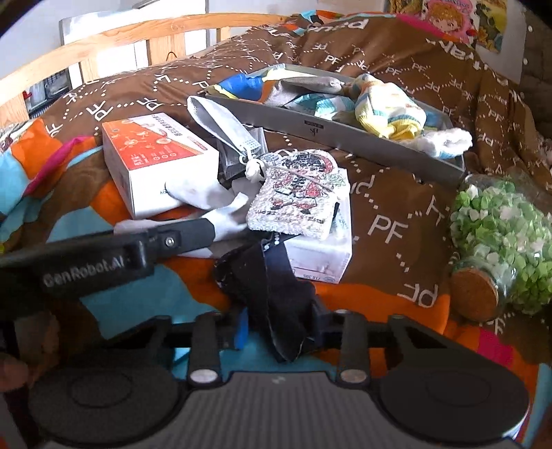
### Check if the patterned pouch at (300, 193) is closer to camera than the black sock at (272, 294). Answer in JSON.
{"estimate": false}

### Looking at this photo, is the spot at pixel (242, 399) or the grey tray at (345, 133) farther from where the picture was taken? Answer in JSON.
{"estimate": "grey tray at (345, 133)"}

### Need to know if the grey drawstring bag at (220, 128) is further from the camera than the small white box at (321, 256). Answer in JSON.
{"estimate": true}

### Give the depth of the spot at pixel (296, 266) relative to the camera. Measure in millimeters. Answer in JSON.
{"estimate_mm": 174}

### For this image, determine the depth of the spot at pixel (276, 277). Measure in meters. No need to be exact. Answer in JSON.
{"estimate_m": 0.15}

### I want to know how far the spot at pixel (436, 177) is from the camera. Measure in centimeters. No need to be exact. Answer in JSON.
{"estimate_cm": 24}

